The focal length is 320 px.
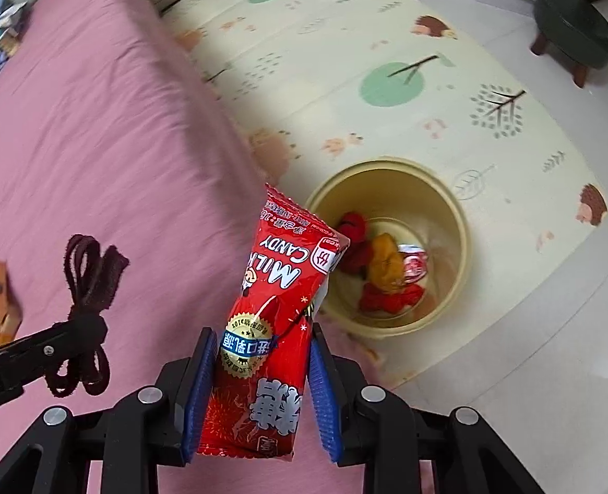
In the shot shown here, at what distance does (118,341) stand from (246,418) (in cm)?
23.6

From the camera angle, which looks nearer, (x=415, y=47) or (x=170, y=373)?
(x=170, y=373)

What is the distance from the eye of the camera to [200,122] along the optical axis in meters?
0.385

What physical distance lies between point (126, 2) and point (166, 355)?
0.805 meters

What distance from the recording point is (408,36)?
2.816 ft

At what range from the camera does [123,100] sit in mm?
361

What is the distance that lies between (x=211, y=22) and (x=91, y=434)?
1.476m

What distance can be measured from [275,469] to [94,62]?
25.58 inches

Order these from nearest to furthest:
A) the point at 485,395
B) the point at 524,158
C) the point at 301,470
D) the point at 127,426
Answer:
the point at 127,426 < the point at 301,470 < the point at 485,395 < the point at 524,158

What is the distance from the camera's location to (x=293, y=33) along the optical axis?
96.2 centimetres

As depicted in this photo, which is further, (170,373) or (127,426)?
(170,373)

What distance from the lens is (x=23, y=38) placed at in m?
0.698

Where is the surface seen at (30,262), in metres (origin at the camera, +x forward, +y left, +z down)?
(0.338, 0.392, 0.020)

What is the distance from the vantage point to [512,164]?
71.3cm

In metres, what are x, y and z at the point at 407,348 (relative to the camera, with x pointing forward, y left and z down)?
(0.698, -0.248, 0.234)

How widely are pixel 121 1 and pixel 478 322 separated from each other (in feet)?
3.814

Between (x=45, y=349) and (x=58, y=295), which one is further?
(x=58, y=295)

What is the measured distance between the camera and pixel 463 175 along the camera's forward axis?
743 millimetres

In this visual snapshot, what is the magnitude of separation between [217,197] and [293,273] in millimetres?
220

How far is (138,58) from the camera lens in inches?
15.62

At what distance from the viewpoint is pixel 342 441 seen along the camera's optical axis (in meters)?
0.068

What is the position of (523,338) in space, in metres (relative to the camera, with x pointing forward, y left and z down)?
(0.633, -0.553, 0.217)

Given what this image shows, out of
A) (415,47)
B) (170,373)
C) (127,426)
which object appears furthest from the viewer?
(415,47)
